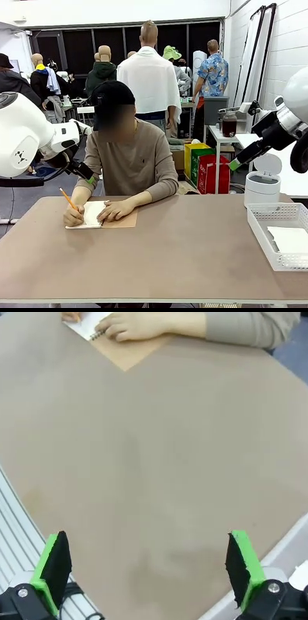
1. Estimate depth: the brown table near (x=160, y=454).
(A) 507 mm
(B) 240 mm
A
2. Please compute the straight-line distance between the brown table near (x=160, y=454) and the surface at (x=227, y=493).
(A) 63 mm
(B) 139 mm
B
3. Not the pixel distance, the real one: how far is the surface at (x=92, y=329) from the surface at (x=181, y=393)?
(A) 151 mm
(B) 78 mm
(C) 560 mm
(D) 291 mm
D
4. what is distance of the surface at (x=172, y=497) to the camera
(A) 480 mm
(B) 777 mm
A
